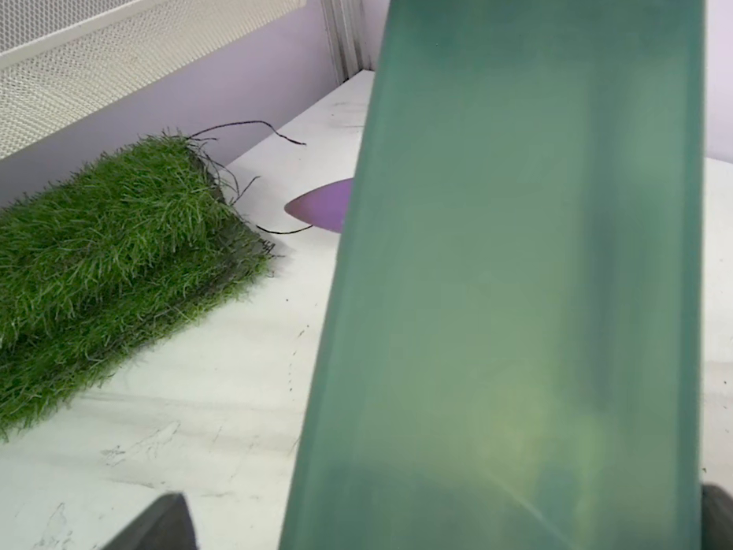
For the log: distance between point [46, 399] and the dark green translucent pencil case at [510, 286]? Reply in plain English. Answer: Taking depth into account, point [46, 399] and the dark green translucent pencil case at [510, 286] are 349 millimeters apart.
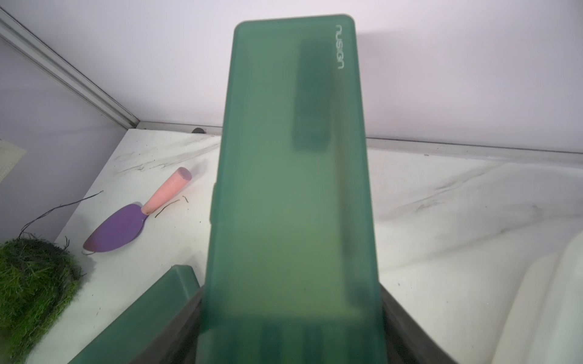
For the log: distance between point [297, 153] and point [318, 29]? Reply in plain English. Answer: Taking depth into account, point [297, 153] and point [318, 29] are 68 millimeters apart.
